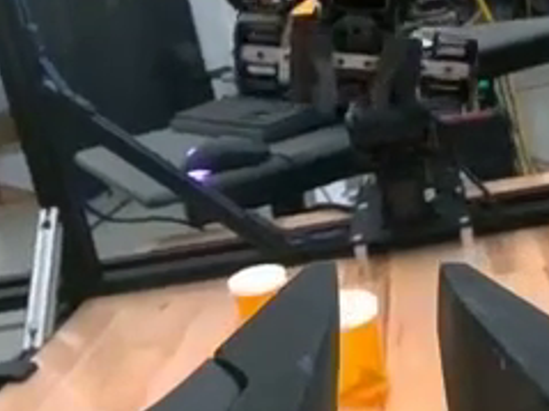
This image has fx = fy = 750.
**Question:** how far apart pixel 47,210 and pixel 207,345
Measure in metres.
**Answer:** approximately 0.27 metres

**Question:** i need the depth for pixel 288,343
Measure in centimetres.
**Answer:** approximately 8 centimetres

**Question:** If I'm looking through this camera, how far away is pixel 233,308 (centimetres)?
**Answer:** approximately 71 centimetres

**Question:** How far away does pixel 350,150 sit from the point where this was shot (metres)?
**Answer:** approximately 1.00 metres

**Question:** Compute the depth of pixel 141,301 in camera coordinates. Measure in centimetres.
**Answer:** approximately 78 centimetres

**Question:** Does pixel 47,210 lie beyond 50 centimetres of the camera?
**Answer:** yep

